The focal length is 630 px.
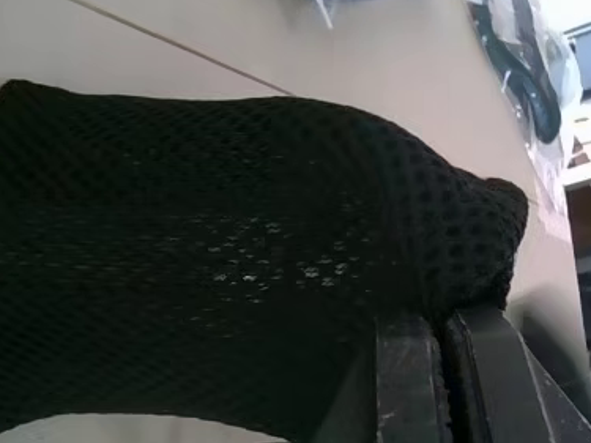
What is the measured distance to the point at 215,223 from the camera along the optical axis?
0.126m

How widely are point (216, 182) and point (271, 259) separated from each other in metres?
0.024

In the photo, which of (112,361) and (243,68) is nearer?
(112,361)

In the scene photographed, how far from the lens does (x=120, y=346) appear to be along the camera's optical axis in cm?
13.8

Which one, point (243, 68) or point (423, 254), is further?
point (243, 68)

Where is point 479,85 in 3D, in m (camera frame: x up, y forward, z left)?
(0.108, 0.489, -0.147)

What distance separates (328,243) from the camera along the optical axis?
109mm

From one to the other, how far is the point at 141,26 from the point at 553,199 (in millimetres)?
489

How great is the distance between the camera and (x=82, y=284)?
0.140 metres

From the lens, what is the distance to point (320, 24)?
1.029ft

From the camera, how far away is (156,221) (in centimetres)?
13.8

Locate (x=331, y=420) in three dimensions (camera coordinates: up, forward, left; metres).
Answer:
(-0.022, 0.068, -0.004)

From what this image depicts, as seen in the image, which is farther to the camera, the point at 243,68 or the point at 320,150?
the point at 243,68

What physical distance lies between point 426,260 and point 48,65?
15.1cm

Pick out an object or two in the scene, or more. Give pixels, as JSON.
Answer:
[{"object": "mesh fabric", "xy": [215, 259]}]

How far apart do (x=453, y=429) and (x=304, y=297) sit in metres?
0.046

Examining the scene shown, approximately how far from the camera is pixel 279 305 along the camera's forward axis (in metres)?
0.113

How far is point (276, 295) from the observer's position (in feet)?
0.372
